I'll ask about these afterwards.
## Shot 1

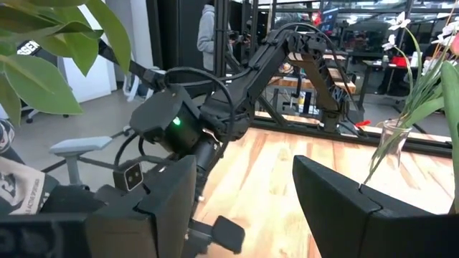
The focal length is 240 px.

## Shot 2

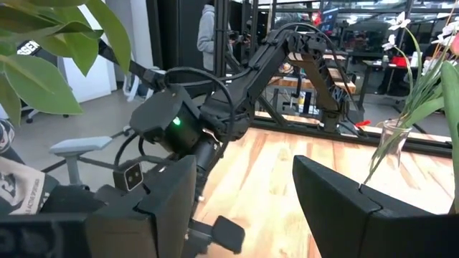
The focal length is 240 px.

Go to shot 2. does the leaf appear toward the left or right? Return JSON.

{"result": "left"}

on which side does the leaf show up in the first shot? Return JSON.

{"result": "left"}

